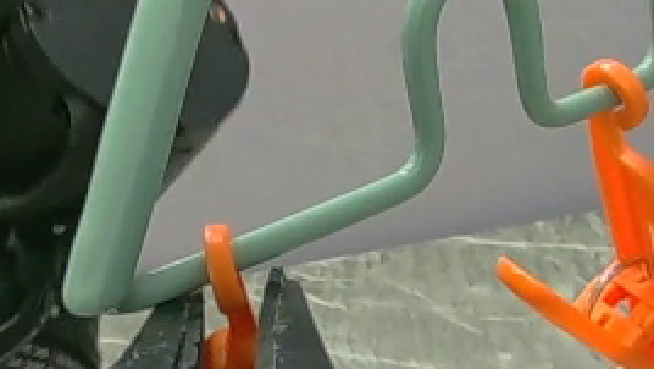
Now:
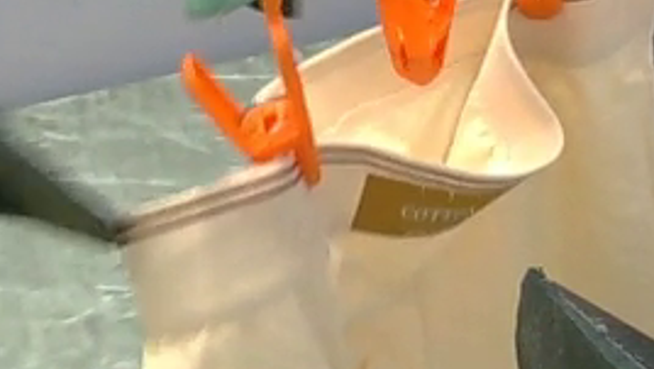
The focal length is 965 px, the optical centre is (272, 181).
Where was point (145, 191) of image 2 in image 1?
out of view
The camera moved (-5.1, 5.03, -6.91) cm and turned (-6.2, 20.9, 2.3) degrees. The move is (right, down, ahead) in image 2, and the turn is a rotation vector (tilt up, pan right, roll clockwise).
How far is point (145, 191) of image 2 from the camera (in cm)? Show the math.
Same point in image 1: out of view, so can't triangulate
Estimated depth ≈ 68.0 cm
